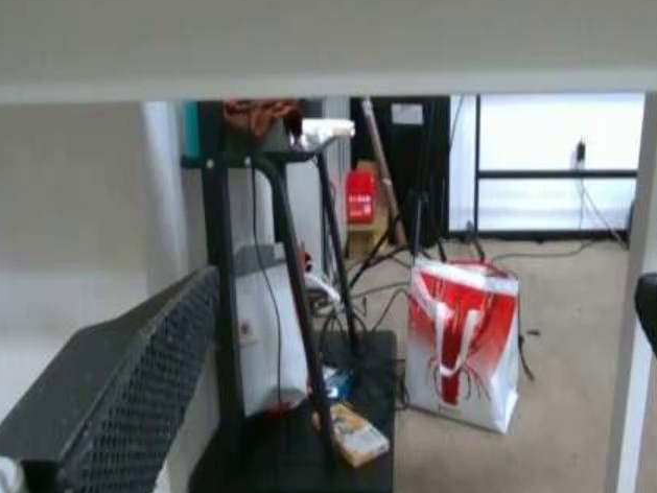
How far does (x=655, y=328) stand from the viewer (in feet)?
0.353

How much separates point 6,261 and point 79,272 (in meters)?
0.130

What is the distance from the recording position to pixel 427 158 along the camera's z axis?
2.739m

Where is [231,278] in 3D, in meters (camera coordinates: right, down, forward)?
(-0.189, 0.049, 1.036)

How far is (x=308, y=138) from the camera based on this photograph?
1119mm

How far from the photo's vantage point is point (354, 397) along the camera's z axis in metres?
1.294

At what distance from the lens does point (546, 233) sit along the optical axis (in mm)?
2841

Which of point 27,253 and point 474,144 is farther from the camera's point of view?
point 474,144

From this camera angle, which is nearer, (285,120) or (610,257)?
(285,120)

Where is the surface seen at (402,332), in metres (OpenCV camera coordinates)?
(0.270, 0.234, 1.809)

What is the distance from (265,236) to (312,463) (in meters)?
0.487

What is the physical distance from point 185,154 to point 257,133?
0.517 feet

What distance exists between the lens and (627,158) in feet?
8.926

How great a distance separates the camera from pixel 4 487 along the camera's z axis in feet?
0.216

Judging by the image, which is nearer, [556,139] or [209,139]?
[209,139]

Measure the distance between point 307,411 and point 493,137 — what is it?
200.4cm

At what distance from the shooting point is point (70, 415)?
76 millimetres

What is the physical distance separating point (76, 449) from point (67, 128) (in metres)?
0.921

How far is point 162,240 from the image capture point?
0.971 m

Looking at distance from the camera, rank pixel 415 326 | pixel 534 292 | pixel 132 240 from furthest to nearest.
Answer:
pixel 534 292, pixel 415 326, pixel 132 240

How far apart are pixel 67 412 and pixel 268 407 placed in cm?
118.6

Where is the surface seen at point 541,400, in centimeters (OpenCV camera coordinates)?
(61.0, 33.1, 139.1)

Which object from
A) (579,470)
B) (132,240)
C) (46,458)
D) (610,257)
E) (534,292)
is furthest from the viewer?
(610,257)
